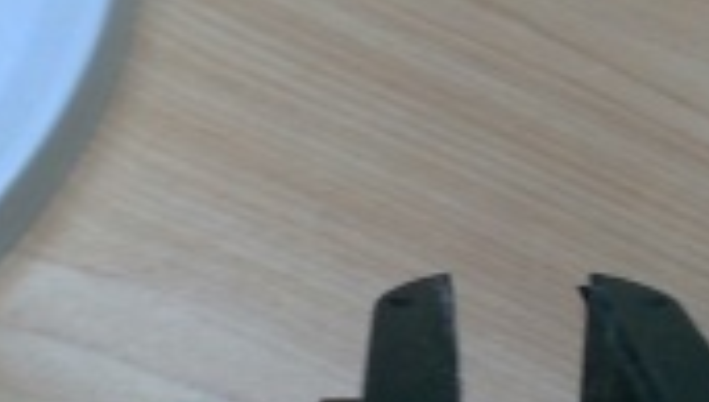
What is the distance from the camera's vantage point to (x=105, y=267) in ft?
0.542

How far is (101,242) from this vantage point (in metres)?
0.168

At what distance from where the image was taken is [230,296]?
162 mm

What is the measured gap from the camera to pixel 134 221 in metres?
0.170

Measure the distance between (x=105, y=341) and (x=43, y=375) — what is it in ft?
0.037

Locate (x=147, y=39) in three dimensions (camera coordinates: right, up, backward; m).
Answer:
(-0.041, 0.032, -0.190)

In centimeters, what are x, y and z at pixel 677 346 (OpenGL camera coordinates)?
(3.1, -1.4, -8.3)

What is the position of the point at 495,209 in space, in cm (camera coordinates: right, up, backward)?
(2.7, -0.2, -17.1)

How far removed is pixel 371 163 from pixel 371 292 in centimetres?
2.7

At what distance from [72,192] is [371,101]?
5.9cm

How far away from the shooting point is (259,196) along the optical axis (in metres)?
0.172

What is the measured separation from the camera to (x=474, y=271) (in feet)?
0.539

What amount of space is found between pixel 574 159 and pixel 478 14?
3.9 cm

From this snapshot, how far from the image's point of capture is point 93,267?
0.542ft

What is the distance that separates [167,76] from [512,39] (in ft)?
0.230

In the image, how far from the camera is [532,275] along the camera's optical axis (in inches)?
6.45

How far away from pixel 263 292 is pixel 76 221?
0.037 m

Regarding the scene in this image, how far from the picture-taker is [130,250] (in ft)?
0.547
